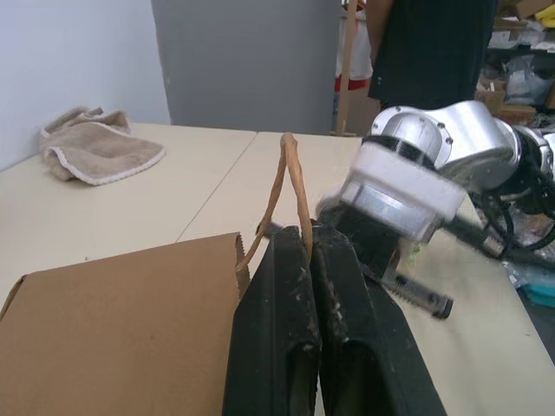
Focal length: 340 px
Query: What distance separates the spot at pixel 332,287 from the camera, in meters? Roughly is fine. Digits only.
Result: 0.06
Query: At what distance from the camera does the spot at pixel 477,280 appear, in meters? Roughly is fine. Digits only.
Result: 0.36
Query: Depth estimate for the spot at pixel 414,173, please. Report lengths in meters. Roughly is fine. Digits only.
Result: 0.15
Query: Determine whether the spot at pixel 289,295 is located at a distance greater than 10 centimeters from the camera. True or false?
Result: false
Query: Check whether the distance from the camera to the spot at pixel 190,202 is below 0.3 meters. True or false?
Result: false
